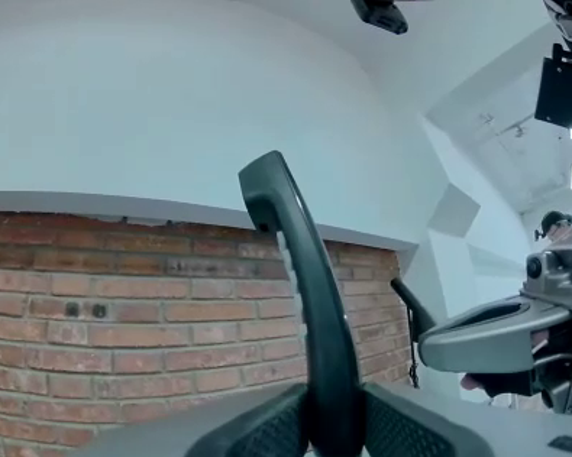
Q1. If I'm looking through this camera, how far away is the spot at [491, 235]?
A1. 1.446 m

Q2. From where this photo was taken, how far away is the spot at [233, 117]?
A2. 0.665 m

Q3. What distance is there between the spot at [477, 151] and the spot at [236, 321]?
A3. 3.398 m

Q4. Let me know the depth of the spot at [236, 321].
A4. 0.541 m

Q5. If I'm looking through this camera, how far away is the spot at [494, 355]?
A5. 0.074 m

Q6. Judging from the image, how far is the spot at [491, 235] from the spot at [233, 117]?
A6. 2.147 m

